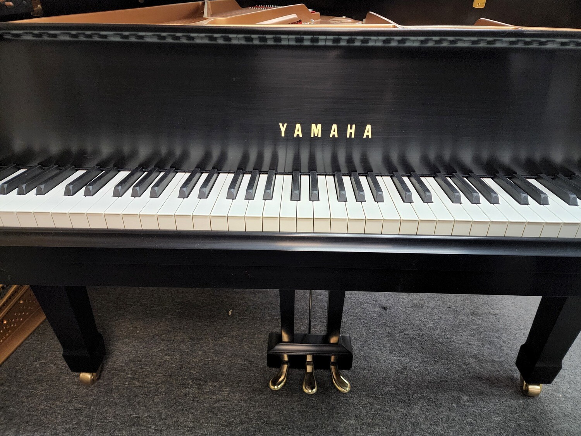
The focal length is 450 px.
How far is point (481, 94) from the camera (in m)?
0.671
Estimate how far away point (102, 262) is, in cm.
65.1
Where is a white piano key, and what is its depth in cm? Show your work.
Location: (39, 204)
Edge pixels: (20, 225), (74, 175)
Span in pixels = √((74 − 20)² + (225 − 175)²) = 74 px
Real span ≈ 10.5 cm
Distance = focal length × real span / span in pixels = 450 × 10.5 / 74 = 63.9 cm
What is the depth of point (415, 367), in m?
1.000
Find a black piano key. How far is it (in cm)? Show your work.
Location: (557, 189)
Edge pixels: (537, 175), (576, 203)
Span in pixels = √((576 − 537)² + (203 − 175)²) = 48 px
Real span ≈ 7.2 cm
Distance = focal length × real span / span in pixels = 450 × 7.2 / 48 = 67.5 cm
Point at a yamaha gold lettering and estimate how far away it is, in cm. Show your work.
Location: (327, 131)
Edge pixels: (281, 130), (370, 132)
Span in pixels = √((370 − 281)² + (132 − 130)²) = 89 px
Real span ≈ 14.0 cm
Distance = focal length × real span / span in pixels = 450 × 14.0 / 89 = 70.8 cm
